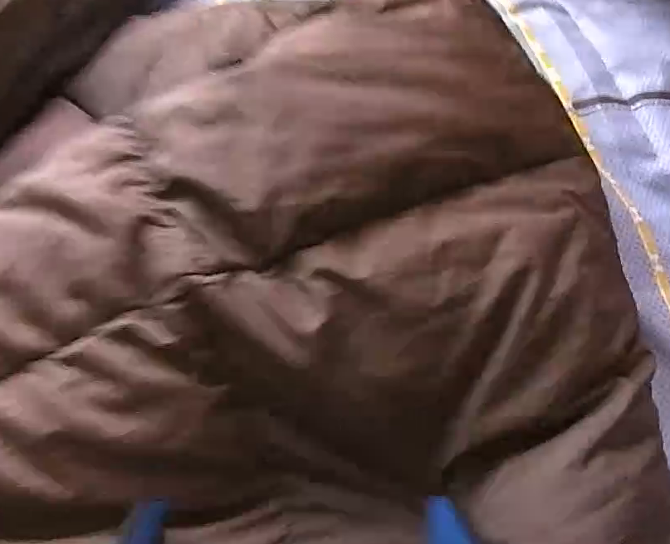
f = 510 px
Between the surface at (178, 320) and the surface at (443, 318), what's the distance? I need it in inches. Reply in plain English.
The real-world distance between the surface at (178, 320) and the surface at (443, 318) is approximately 2.3 in.
Please report the distance between the lens and the surface at (630, 37). I need it in inches. Reply in plain English.
The surface at (630, 37) has a depth from the camera of 7.3 in.
Give the depth of the brown quilted puffer jacket @ (276, 265) relative to the camera. I need it in inches. Reply in plain English. Answer none if you can't see it.
The brown quilted puffer jacket @ (276, 265) appears at a camera distance of 4.6 in.
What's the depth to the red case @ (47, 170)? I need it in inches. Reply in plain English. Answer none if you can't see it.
none
